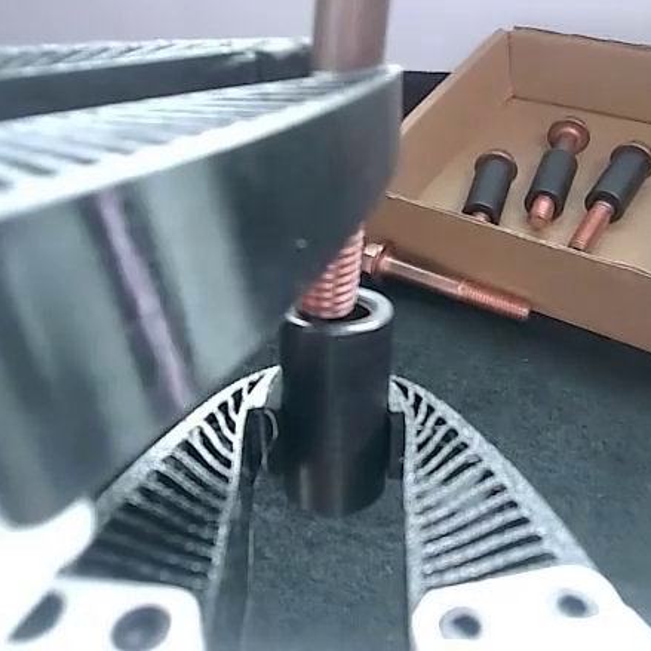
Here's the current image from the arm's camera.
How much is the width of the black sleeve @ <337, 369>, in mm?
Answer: Approx. 18 mm.
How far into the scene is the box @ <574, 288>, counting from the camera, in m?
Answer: Approx. 0.264 m.
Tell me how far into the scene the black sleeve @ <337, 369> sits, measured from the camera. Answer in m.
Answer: Approx. 0.106 m.
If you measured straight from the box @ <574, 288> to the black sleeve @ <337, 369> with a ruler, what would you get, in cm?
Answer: Approx. 18.3 cm.
